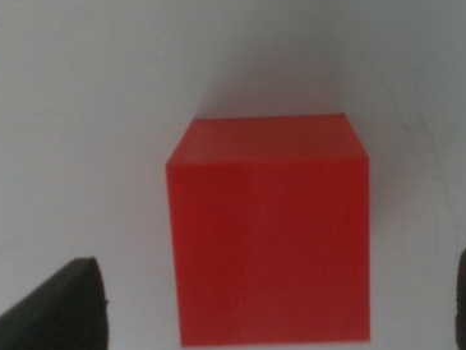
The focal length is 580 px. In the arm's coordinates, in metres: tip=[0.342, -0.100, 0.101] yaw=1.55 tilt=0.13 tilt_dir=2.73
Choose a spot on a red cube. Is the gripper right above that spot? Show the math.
Red cube: pixel (268, 231)
Where the gripper would land: (278, 247)
Error right in the picture ~ -0.002 m
Error up in the picture ~ 0.004 m
Picture right, in the arm's axes = (cos(yaw), sin(yaw)) = (cos(1.55), sin(1.55)) = (0.021, 1.000)
Picture up, in the arm's axes = (-sin(yaw), cos(yaw)) = (-1.000, 0.021)
Move = error right * picture right + error up * picture up = -0.002 * (0.021, 1.000) + 0.004 * (-1.000, 0.021) = (-0.004, -0.002) m
Goal = tip + move = (0.342, -0.100) + (-0.004, -0.002) = (0.338, -0.102) m
Length of the move = sqrt((-0.004)**2 + (-0.002)**2) = 0.004 m
Lined up (within 0.02 m)? 0.004 < 0.02, so yes
